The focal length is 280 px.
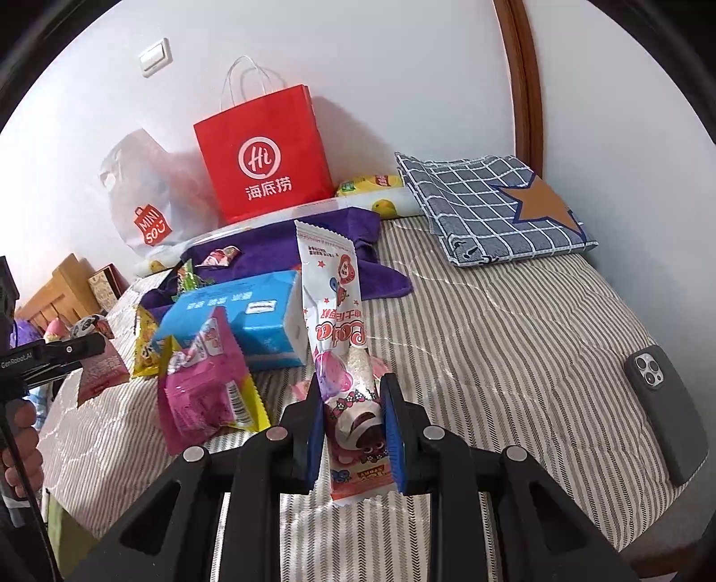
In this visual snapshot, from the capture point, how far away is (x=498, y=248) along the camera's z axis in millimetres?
297

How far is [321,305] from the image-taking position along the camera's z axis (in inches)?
4.30

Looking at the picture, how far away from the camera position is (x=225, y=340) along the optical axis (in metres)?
0.195

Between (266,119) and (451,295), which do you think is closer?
(451,295)

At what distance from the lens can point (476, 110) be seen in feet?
1.459

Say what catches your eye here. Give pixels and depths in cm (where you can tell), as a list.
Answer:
- blue tissue pack [241, 318]: 21.8 cm
- folded checked cloth [492, 206]: 37.2 cm
- phone [662, 399]

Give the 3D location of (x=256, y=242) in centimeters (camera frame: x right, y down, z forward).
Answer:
(-17.4, -12.3, 46.3)

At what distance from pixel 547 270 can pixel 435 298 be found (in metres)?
0.169

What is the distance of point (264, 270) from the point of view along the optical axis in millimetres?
393

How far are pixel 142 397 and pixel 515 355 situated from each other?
0.389 meters

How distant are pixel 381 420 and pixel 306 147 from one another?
0.470m

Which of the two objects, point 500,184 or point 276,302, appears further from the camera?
point 500,184

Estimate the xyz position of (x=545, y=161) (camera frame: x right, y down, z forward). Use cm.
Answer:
(43.7, -34.0, 44.3)

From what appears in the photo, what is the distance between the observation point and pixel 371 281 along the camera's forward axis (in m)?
0.295

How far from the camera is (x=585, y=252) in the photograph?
305 mm

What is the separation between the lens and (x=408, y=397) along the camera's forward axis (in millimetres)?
202

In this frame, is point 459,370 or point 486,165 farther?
point 486,165

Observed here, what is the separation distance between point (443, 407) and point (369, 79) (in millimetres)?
590
